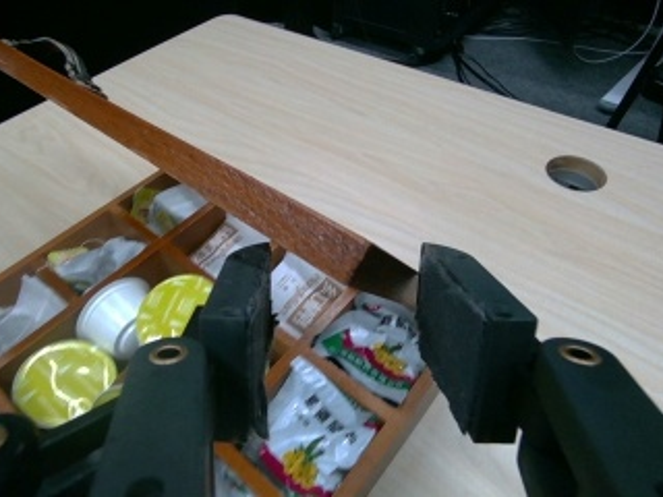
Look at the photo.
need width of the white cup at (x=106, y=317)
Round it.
~3 cm
